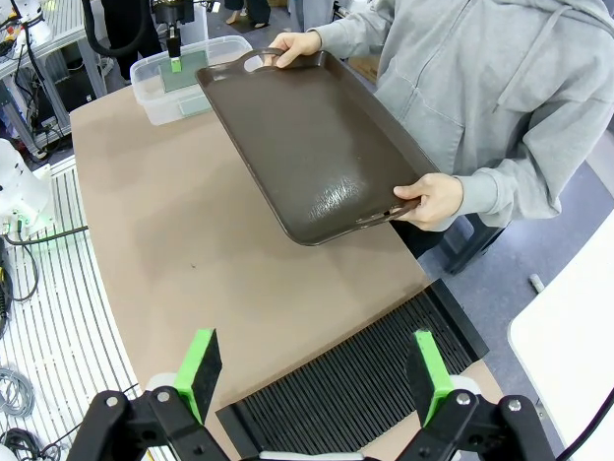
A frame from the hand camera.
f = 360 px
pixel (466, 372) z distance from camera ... 59.9 cm
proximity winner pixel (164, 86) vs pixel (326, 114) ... pixel (326, 114)
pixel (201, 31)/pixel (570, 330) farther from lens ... pixel (201, 31)
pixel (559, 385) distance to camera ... 58.8 cm
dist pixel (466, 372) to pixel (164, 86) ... 99.5 cm
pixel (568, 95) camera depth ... 43.3 cm
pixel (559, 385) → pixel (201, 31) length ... 240.9 cm
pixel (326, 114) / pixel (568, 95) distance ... 43.5 cm
